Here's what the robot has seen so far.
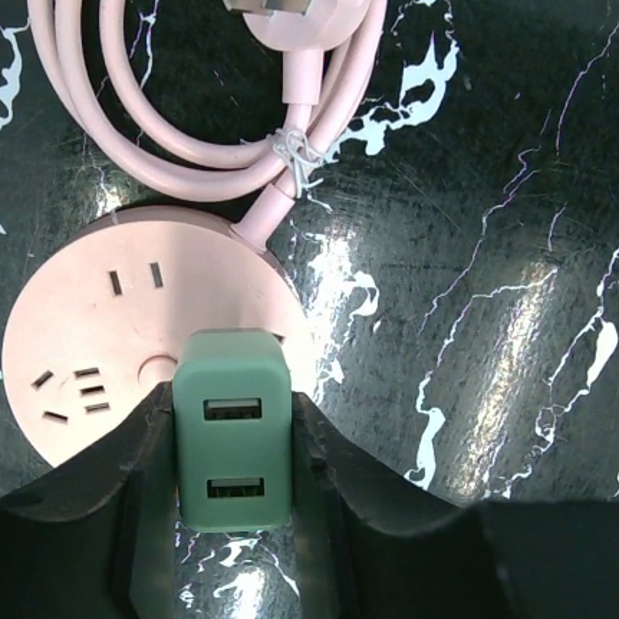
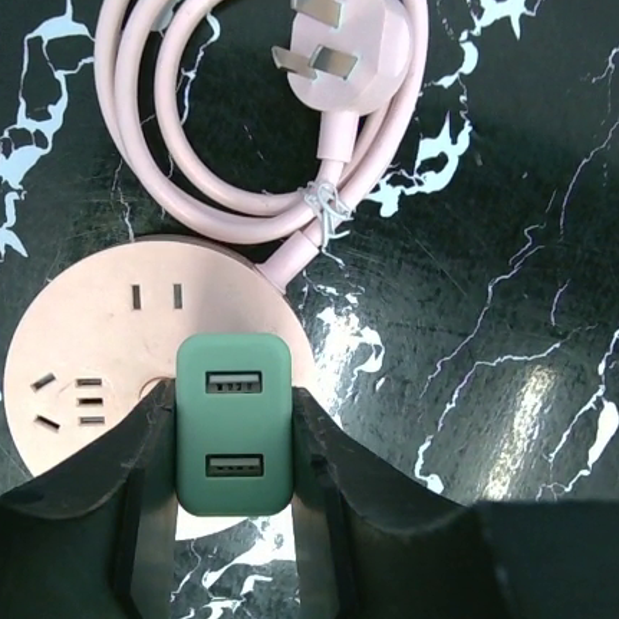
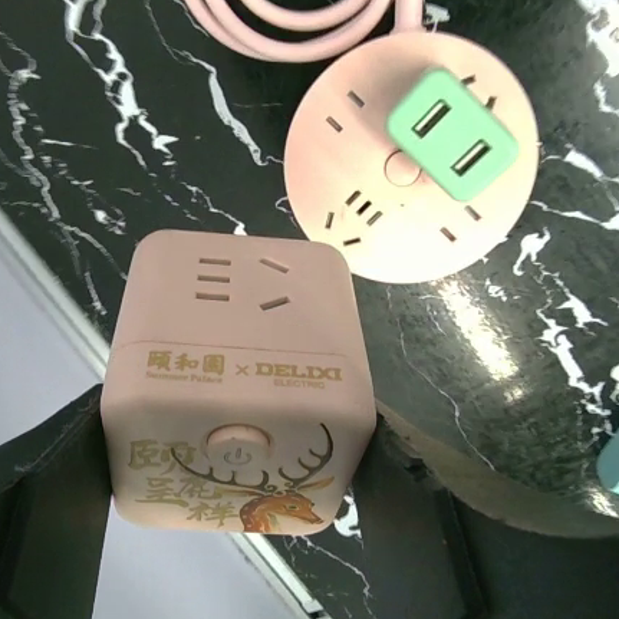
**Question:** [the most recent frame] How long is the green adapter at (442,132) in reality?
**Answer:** It measures roughly 0.039 m.

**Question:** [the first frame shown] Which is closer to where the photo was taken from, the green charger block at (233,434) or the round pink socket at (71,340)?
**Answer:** The green charger block, by the look of it.

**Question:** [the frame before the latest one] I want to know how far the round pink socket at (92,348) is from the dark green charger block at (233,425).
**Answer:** That's roughly 0.065 m.

